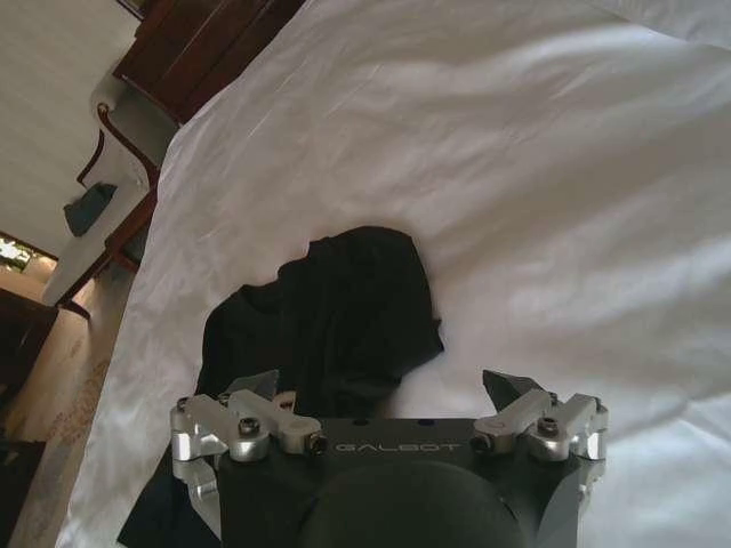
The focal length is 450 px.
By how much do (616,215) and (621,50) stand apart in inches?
7.55

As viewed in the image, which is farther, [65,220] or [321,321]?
[65,220]

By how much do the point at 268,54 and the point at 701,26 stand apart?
45.13 inches

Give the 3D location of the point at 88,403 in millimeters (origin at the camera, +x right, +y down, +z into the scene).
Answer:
(-1679, 775, 2740)

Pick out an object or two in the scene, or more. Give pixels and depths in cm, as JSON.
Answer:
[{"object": "shirt", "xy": [332, 309], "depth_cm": 52.4}]

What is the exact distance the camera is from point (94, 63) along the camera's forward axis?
9.988 ft

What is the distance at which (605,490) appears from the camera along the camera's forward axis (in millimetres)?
274

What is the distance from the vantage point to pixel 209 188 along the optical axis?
3.438ft

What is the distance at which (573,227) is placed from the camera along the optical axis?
36.4 cm

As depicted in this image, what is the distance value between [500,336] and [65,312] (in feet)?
16.461

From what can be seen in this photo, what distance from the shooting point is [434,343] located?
386 mm

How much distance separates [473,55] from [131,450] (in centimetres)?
76.8

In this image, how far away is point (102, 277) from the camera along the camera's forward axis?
3985 mm

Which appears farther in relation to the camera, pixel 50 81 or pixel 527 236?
pixel 50 81

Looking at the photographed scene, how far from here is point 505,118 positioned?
0.493m

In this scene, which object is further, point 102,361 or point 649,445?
point 102,361

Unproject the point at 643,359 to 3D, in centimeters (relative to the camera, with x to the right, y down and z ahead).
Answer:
(18.2, 5.2, 28.5)

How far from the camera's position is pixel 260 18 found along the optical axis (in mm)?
2610
